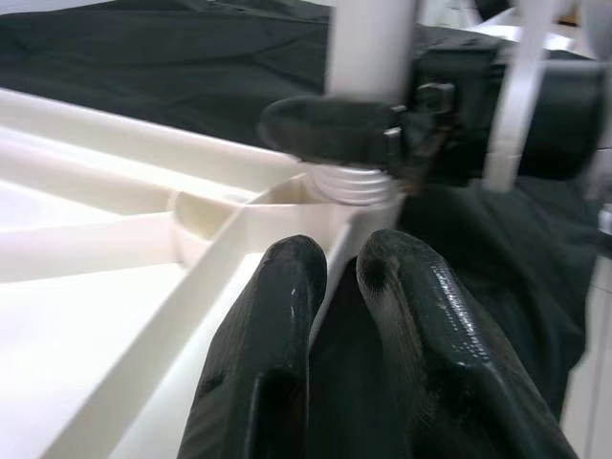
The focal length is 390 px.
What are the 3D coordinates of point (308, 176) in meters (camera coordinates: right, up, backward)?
(0.000, 0.025, -0.189)

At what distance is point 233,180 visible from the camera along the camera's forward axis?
212mm

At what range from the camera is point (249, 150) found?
0.204 metres

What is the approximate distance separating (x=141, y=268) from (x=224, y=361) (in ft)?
0.502

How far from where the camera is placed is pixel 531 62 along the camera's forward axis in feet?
0.430

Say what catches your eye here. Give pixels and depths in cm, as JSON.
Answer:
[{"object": "threaded collar", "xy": [356, 185], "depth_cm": 17.3}]

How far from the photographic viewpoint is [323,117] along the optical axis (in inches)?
5.62

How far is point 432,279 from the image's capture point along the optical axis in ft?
0.229

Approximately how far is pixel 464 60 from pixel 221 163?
0.416 ft

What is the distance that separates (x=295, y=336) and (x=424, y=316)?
21mm

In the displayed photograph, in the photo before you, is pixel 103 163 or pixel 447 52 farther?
pixel 103 163

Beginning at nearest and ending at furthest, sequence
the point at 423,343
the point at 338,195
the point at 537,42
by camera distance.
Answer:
the point at 423,343 < the point at 537,42 < the point at 338,195

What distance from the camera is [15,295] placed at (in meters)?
0.185

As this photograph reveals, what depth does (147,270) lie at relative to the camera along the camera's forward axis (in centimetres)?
19.7

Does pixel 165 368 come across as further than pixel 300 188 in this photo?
No

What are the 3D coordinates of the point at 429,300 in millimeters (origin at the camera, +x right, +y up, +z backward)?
(20, -12, -66)

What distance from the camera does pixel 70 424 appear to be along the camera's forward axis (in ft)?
0.352

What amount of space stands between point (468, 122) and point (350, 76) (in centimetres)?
4.8
